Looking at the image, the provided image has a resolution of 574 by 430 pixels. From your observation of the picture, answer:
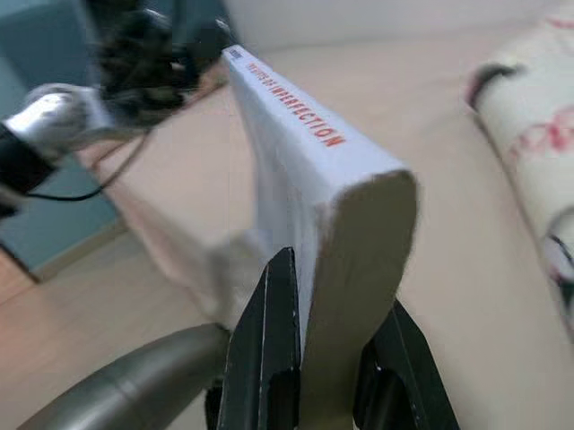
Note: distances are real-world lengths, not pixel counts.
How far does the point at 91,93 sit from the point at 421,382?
0.345 metres

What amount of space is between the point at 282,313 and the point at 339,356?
0.013 meters

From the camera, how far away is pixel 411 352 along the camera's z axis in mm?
66

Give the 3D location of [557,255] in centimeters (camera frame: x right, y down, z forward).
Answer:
(21.3, 3.6, 28.2)

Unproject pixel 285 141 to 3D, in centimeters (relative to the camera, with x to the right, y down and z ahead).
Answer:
(0.0, -1.5, 8.2)

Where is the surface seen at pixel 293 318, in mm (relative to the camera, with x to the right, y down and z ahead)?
(1, 21, 70)

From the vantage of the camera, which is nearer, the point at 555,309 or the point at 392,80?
the point at 555,309

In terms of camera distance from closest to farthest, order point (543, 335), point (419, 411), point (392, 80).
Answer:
point (419, 411) < point (543, 335) < point (392, 80)

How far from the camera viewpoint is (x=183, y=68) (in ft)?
0.894

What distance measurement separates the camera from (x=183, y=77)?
275 millimetres

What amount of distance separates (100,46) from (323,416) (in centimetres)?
28.5

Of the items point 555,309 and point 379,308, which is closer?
point 379,308

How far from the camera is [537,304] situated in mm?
289

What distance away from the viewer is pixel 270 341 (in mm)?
65

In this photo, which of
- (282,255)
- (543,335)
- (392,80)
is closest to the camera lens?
(282,255)

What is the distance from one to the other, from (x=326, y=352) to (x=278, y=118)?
0.054m

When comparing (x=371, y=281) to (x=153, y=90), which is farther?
(x=153, y=90)

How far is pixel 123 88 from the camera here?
0.271 m

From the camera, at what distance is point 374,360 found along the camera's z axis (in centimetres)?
6.4

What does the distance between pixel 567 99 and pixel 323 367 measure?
0.415 metres

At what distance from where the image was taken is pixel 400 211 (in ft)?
0.188

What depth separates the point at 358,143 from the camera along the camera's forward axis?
0.067 m
